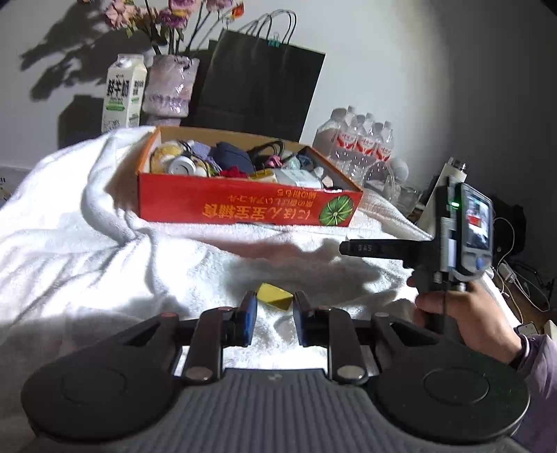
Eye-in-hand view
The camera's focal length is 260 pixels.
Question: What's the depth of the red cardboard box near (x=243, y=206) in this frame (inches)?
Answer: 13.0

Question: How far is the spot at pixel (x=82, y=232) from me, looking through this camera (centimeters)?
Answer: 24.7

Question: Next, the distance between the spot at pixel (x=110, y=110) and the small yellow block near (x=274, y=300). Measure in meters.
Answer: 0.555

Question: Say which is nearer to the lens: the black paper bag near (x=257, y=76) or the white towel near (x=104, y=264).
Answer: white towel

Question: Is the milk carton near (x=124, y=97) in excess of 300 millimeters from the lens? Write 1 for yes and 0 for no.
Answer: 1

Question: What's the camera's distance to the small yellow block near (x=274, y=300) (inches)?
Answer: 5.4

